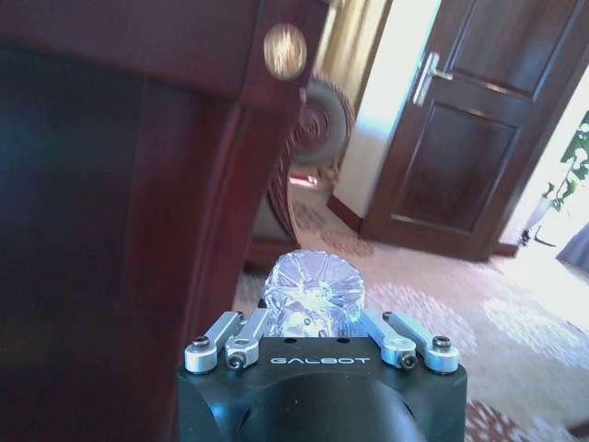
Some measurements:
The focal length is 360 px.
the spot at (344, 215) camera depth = 2.3 meters.
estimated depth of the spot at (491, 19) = 1.7 meters.
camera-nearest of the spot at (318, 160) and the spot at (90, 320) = The spot at (90, 320).
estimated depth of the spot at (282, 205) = 1.2 meters.
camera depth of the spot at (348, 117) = 1.2 meters.
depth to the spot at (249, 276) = 1.3 meters.
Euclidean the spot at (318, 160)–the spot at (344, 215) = 1.1 meters.
